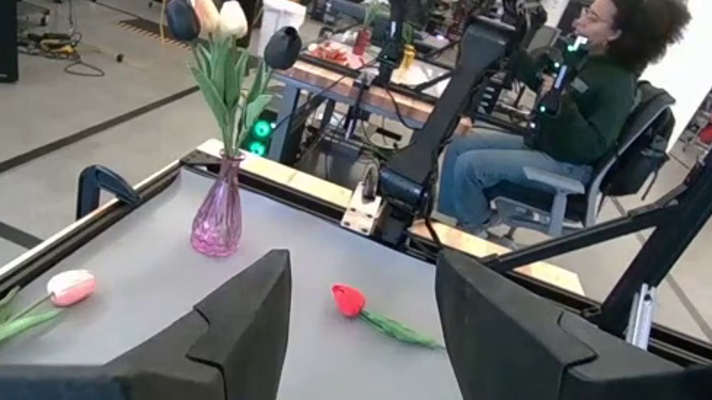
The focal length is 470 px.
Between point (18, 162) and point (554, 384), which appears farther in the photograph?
point (18, 162)

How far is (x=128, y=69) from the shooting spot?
140.34 inches

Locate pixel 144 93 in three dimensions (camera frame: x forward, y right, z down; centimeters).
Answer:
(325.1, -150.7, -75.8)

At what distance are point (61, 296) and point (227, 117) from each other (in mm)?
264

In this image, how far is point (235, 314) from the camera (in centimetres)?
7.1

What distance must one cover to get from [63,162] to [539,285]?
7.551 feet

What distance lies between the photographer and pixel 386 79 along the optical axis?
5.853 ft

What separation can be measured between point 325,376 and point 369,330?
10.0 centimetres

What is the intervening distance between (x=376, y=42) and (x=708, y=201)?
71.17 inches

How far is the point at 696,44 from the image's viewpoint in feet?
12.585

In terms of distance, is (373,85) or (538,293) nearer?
(538,293)

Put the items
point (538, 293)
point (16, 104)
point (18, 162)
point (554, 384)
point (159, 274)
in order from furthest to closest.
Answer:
point (16, 104)
point (18, 162)
point (538, 293)
point (159, 274)
point (554, 384)

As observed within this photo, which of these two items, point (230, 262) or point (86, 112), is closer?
point (230, 262)

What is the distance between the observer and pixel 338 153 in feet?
8.795

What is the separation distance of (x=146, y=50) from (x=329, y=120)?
2.356 m

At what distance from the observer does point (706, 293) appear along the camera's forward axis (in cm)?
306.1

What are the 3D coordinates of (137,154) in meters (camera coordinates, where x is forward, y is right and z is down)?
(2.520, -1.207, -0.249)

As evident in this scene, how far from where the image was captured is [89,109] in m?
2.802

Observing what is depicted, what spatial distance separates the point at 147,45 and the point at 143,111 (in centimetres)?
154.3

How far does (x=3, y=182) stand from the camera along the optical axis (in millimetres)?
1967

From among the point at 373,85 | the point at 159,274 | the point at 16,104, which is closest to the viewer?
the point at 159,274

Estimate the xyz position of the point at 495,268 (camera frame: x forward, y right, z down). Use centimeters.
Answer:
(74.9, 21.5, 10.6)

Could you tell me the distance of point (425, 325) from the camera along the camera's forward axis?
638 millimetres
